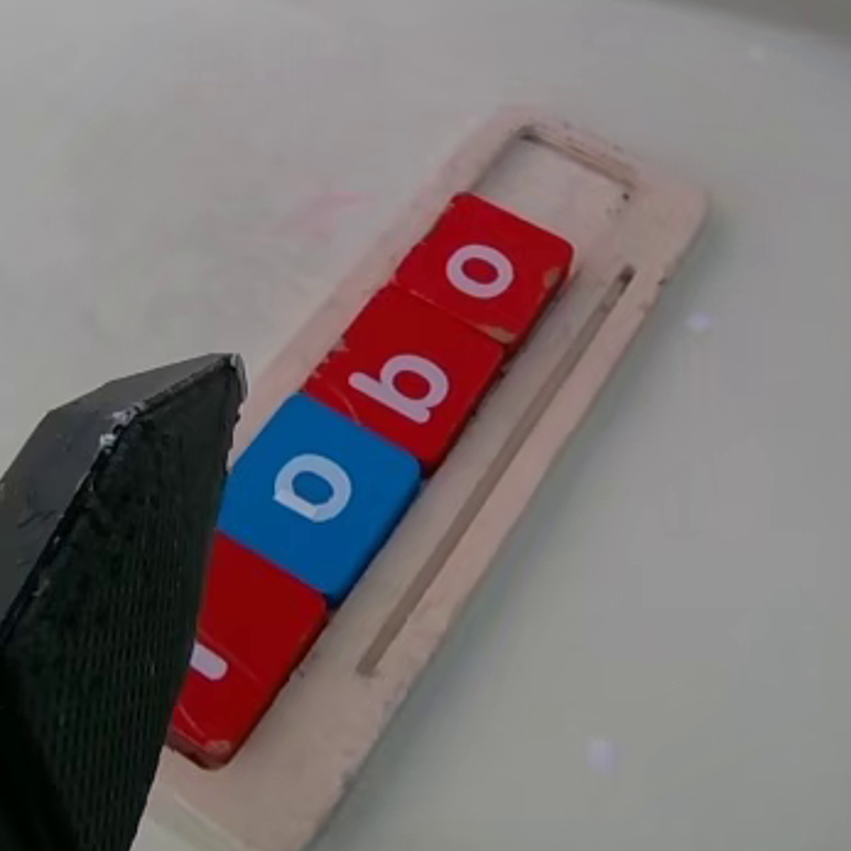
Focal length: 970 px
(1) For someone standing across from the camera and looking straight back at it, is the red tile at x=484, y=266 to the right or left of the blue tile at x=322, y=486?
Solution: Left.
(2) In the horizontal range covered by the blue tile at x=322, y=486 and the red tile at x=484, y=266, is the red tile at x=484, y=266 at the right or left end?
Solution: Right.
(3) If the screen darkens row by row starting at the bottom, which of the blue tile at x=322, y=486 or the red tile at x=484, y=266 goes dark first?
Solution: The blue tile.
